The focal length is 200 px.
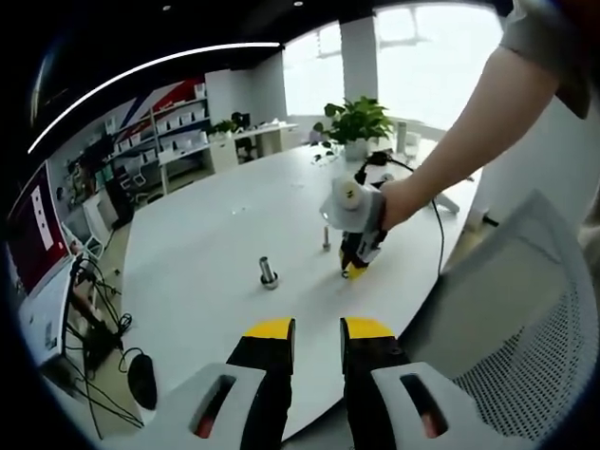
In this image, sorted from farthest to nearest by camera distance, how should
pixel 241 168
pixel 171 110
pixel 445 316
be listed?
1. pixel 171 110
2. pixel 241 168
3. pixel 445 316

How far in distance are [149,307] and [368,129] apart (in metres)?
1.108

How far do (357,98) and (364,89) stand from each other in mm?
180

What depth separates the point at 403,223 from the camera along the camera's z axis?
1.642ft

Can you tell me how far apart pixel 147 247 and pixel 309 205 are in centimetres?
58.1

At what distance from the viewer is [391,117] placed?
228.5 centimetres

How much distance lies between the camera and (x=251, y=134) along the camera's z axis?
3132 mm

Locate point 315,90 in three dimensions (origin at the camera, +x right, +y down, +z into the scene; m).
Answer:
(0.259, -2.627, 3.297)

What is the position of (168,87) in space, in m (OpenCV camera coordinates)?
(-3.633, -3.692, 3.602)

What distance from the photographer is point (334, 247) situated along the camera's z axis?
454 mm

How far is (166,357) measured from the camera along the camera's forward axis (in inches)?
9.65

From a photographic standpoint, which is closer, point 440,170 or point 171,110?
point 440,170

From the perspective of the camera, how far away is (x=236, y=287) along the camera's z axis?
1.262 feet

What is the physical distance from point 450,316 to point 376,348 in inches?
11.63

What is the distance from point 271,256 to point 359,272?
0.204 m

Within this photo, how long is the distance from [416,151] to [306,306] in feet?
4.251

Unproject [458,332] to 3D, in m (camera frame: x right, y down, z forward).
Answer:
(0.242, 0.167, 0.206)

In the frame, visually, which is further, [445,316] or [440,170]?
[445,316]

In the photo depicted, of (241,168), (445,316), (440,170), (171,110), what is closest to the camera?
(440,170)

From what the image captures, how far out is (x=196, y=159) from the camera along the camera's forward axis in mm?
4492

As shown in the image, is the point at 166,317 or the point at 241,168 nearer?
the point at 166,317

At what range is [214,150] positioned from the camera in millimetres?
2742

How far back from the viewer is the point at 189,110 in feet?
13.697
